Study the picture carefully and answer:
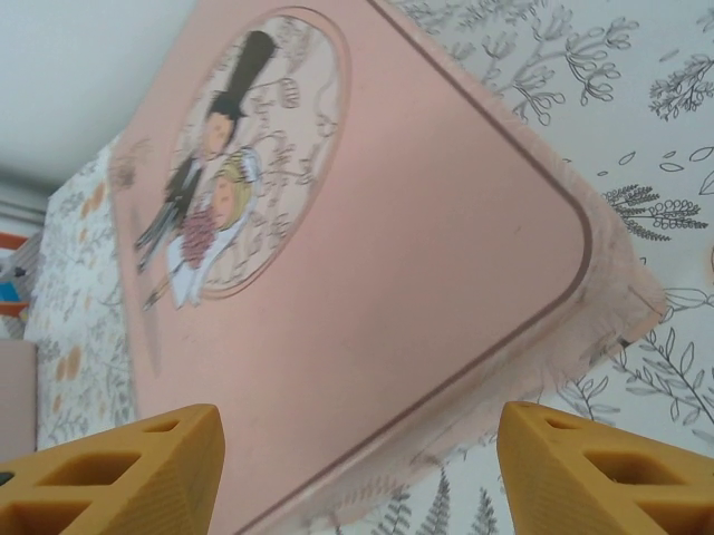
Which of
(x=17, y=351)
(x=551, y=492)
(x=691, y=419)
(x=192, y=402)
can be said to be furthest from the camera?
(x=17, y=351)

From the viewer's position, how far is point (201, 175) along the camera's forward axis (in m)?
0.19

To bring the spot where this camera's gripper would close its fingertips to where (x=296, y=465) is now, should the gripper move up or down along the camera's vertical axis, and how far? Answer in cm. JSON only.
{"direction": "down", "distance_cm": 2.0}

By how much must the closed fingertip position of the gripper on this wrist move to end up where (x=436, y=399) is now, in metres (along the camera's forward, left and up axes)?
(0.003, -0.017, 0.005)

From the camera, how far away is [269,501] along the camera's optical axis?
12.3 centimetres

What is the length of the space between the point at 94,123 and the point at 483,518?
61.2 cm

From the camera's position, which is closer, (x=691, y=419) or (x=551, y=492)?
(x=551, y=492)

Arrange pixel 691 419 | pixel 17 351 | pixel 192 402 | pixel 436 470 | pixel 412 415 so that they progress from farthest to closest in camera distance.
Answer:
pixel 17 351 → pixel 436 470 → pixel 192 402 → pixel 691 419 → pixel 412 415

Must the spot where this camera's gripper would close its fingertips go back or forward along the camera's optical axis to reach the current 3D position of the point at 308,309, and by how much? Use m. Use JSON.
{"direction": "forward", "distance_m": 0.034}

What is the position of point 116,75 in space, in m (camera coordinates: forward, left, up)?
(0.473, 0.262, 0.208)

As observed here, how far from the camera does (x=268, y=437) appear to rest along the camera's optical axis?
0.13m

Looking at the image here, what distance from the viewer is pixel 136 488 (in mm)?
61

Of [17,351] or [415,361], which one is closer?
[415,361]

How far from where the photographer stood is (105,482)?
0.07 meters

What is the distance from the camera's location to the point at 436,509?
0.18 metres

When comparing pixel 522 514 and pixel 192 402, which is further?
pixel 192 402

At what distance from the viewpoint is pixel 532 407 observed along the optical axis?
0.287 feet

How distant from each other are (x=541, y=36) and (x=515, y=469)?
18.4 cm

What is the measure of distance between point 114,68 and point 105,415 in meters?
0.35

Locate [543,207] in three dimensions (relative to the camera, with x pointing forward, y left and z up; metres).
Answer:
(0.089, -0.038, 0.012)

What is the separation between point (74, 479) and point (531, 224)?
9.3cm

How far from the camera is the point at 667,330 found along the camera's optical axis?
0.463 feet

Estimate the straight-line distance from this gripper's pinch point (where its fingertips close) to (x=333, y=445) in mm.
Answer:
23

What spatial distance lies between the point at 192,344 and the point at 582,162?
0.543 ft

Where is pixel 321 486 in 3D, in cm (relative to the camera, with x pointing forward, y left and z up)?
(11.2, 0.9, -5.7)

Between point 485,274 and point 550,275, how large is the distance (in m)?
0.01

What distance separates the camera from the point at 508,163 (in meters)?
0.10
